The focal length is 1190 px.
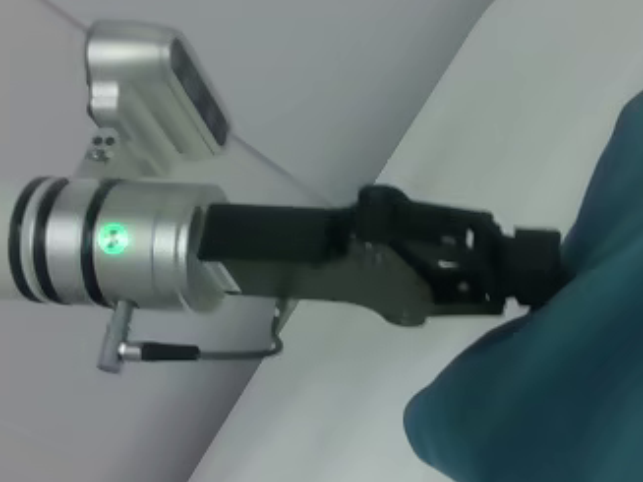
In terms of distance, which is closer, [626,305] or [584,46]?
[626,305]

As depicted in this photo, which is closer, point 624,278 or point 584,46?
point 624,278

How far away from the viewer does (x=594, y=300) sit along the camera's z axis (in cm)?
46.4

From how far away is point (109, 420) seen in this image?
880 mm

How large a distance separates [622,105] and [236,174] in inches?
15.80

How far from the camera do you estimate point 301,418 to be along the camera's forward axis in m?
0.722

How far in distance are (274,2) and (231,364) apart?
0.285 meters

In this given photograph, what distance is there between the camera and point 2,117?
0.873m

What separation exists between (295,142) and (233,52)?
3.38 inches

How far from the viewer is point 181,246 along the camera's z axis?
493 millimetres

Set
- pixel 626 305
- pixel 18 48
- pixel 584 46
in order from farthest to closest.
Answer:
1. pixel 18 48
2. pixel 584 46
3. pixel 626 305

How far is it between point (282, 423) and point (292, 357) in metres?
0.077

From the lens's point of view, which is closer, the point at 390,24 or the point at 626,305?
the point at 626,305

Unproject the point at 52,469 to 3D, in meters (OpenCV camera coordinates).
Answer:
(-0.193, 0.164, 0.860)

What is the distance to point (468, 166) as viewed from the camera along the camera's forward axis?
743 millimetres

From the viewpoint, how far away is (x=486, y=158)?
0.722 meters

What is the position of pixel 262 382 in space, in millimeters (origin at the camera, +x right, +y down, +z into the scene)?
(-42, 101, 844)

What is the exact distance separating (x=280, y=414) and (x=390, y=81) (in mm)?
324

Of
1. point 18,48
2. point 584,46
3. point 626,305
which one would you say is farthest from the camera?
point 18,48

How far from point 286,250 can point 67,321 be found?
1.432 ft

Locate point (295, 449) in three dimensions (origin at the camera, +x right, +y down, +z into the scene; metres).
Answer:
(-0.015, 0.123, 0.701)

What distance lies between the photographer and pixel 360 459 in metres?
0.607

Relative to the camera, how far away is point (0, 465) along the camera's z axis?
849 mm
